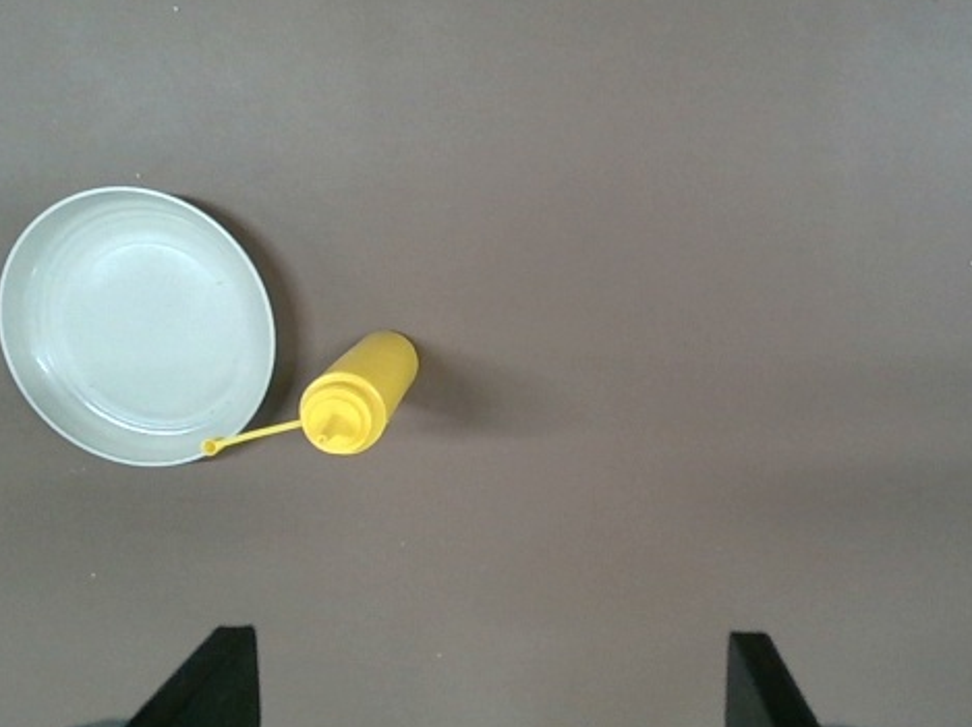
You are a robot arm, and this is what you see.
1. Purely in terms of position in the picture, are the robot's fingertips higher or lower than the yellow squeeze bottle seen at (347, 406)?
lower
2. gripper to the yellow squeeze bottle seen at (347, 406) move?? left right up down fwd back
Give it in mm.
96 to the left / 2 up / 268 forward
